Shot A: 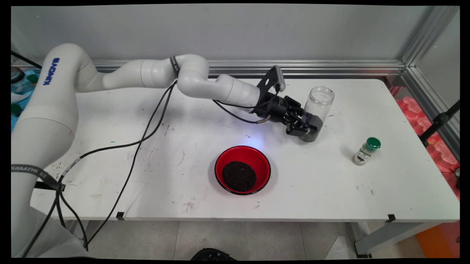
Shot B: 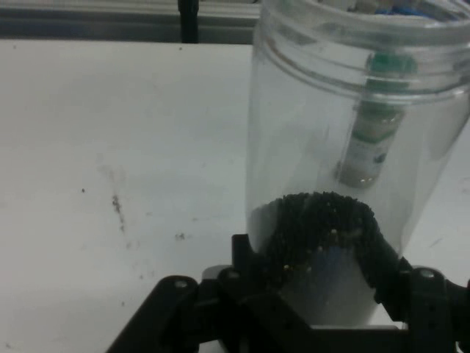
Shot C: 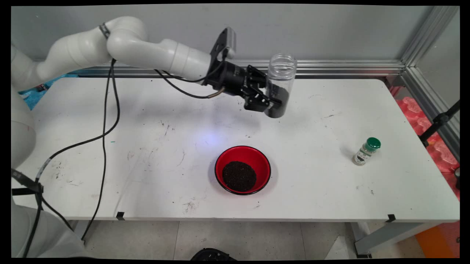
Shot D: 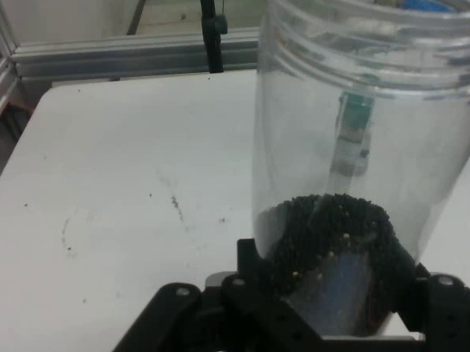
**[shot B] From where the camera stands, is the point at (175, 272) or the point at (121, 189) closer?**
The point at (175, 272)

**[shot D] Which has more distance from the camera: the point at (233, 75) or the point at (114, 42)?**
The point at (114, 42)

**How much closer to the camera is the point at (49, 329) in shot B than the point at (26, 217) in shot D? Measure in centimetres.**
24.6 centimeters

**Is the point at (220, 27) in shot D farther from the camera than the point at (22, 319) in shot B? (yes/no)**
Yes

